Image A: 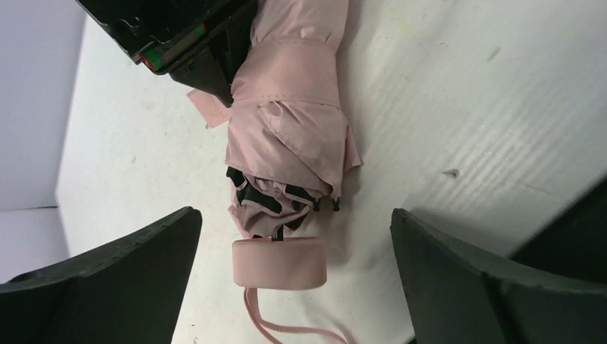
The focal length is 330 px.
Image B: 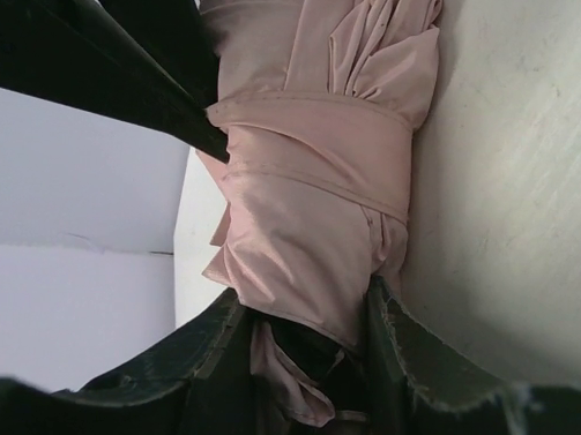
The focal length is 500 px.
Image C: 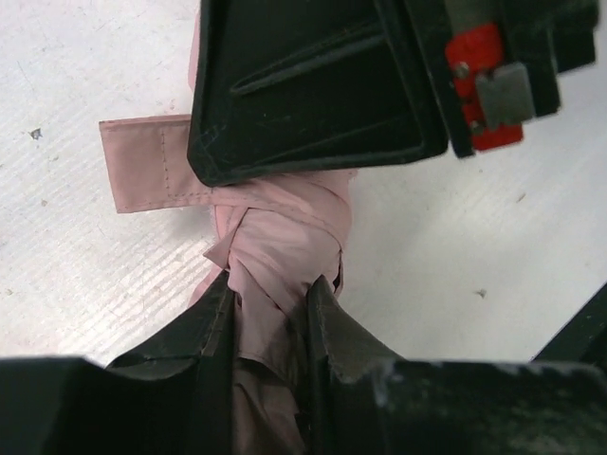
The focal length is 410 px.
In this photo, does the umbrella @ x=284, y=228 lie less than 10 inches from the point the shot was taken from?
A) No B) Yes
B)
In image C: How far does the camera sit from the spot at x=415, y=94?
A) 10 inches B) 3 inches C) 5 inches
B)
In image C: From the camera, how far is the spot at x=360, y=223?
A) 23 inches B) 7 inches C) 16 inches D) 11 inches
B)
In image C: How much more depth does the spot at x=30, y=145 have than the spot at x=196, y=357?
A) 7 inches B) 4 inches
B)
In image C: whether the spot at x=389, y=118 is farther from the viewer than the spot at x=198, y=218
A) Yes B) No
B)
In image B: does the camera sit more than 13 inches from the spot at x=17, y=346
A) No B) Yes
B)
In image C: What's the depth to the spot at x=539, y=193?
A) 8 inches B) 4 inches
A)
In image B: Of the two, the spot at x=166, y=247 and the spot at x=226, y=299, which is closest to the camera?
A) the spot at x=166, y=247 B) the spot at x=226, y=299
B)
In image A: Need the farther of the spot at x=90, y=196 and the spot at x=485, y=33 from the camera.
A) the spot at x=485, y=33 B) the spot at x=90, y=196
B)
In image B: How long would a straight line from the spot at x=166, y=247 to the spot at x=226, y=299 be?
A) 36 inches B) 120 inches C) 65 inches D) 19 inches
A)
